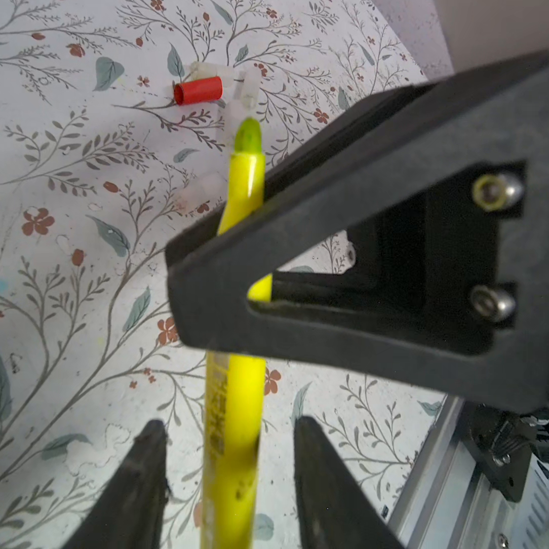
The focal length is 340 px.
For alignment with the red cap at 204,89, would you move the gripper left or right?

Left

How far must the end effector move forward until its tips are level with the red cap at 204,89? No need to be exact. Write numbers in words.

Twenty-three centimetres

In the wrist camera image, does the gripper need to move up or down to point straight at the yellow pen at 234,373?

Up

